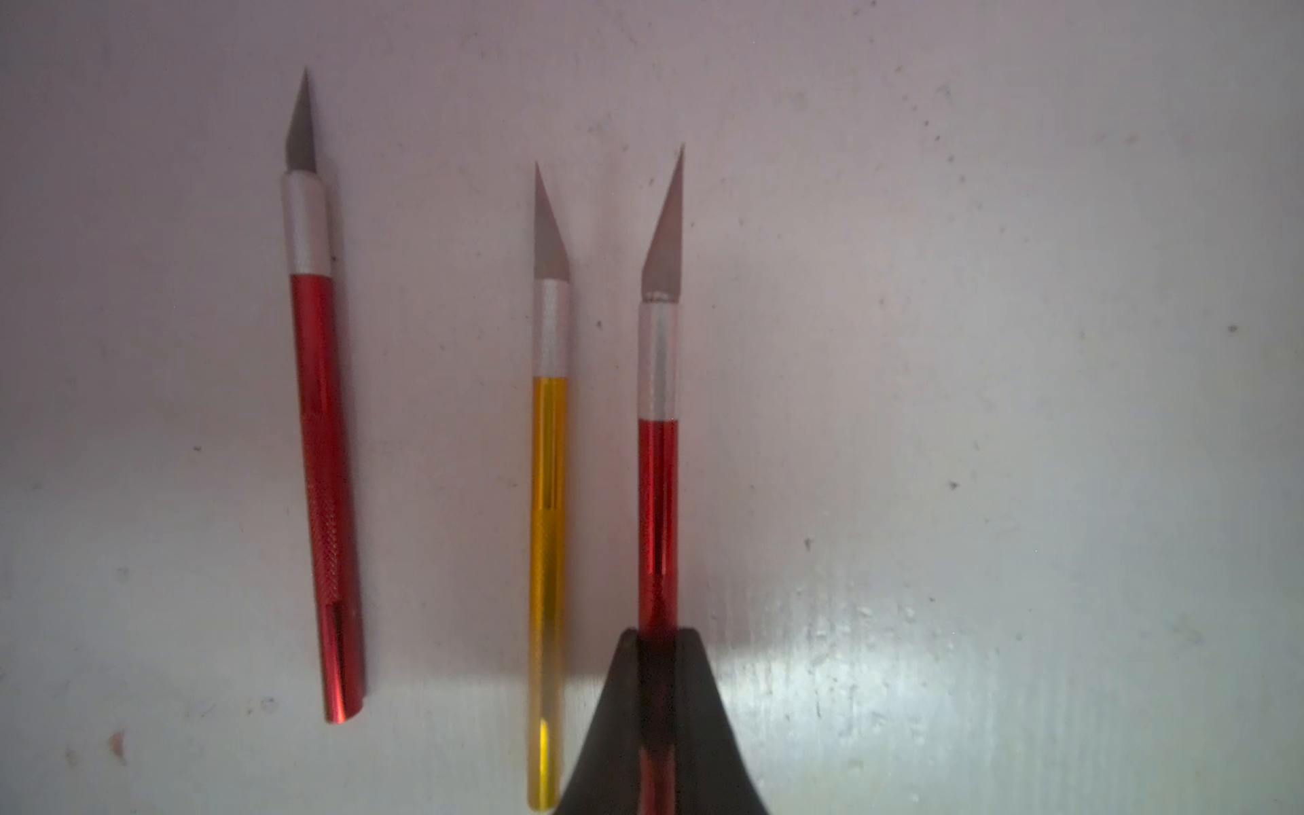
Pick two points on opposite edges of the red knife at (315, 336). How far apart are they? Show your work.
True size: about 12.9 cm
Edge pixels: (296, 101), (348, 718)
Size in pixels = sqrt((348 - 296)^2 + (718 - 101)^2) = 619 px
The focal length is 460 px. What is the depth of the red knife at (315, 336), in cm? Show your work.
Depth = focal length * true size / size in pixels = 460 * 12.9 / 619 = 9.6 cm
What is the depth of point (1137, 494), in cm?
10.2
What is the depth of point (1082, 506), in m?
0.103
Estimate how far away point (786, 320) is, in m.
0.101
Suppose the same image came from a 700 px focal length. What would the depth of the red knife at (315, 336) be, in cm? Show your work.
Depth = focal length * true size / size in pixels = 700 * 12.9 / 619 = 14.6 cm
